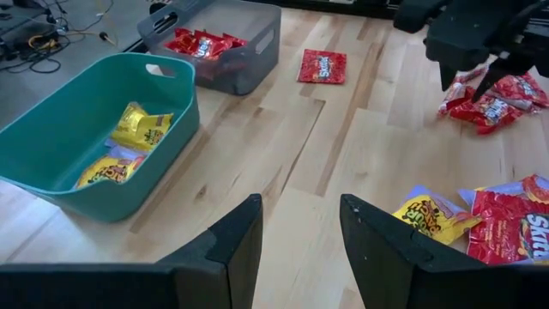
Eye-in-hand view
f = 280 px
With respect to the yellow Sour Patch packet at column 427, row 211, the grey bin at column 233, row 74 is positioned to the left in the frame.
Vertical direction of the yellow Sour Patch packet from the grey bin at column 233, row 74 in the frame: down
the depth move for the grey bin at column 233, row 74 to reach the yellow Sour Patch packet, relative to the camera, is closer
